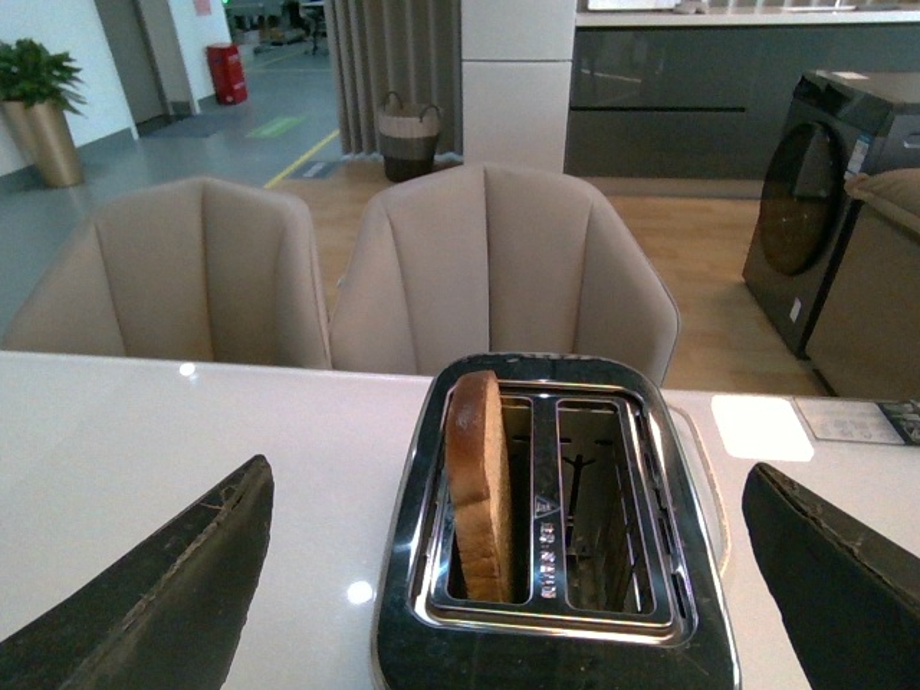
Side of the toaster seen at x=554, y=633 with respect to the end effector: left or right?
Looks like right.
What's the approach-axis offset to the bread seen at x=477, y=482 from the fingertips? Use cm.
11.4 cm more.
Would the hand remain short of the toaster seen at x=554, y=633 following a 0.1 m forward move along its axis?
no
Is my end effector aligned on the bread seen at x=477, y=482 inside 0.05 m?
no
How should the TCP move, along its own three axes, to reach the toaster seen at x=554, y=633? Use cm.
Move the gripper 3.0 cm to the right, 14.3 cm down and 6.6 cm forward.
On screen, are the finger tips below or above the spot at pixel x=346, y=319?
The finger tips appear below the spot at pixel x=346, y=319 in the picture.
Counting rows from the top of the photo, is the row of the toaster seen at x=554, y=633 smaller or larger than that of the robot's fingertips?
The row number is larger for the toaster seen at x=554, y=633.
